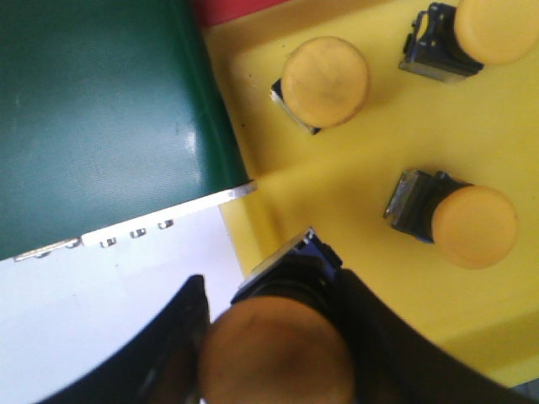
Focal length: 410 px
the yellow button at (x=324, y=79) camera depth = 7 inches
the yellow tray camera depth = 10 inches
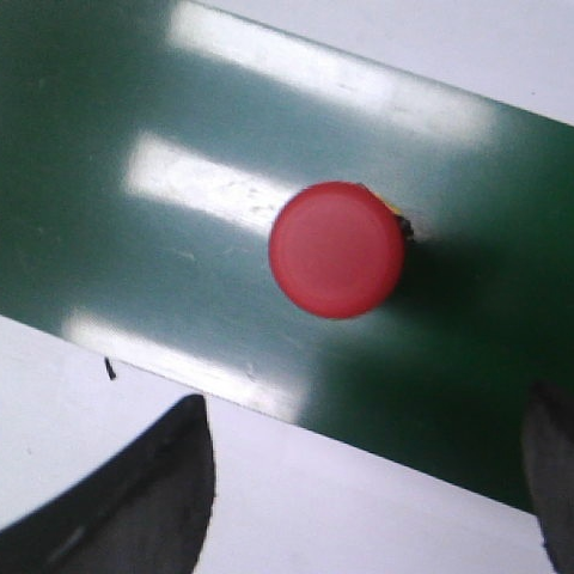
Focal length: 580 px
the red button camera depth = 5 inches
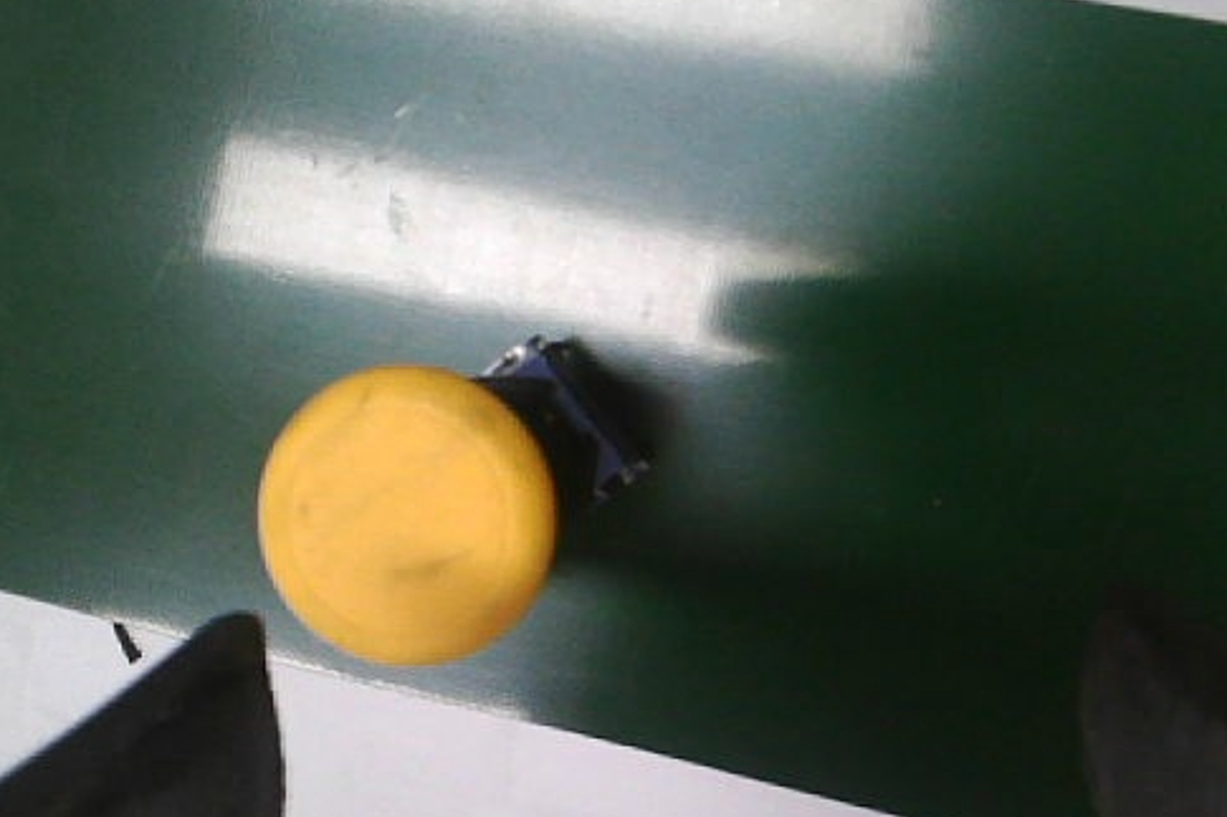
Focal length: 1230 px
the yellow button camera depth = 6 inches
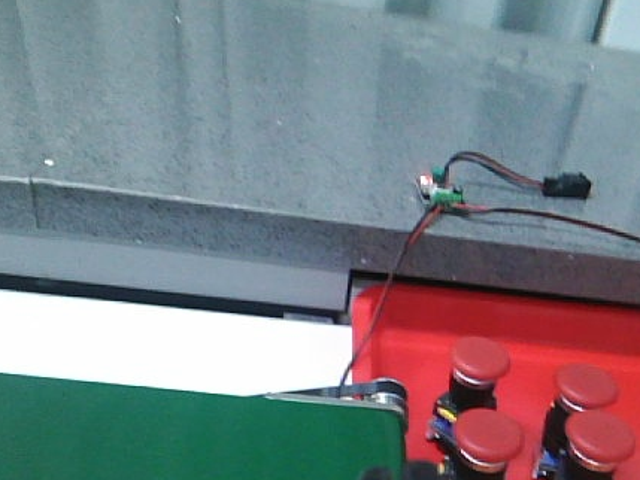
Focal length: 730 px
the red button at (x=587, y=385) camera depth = 17 inches
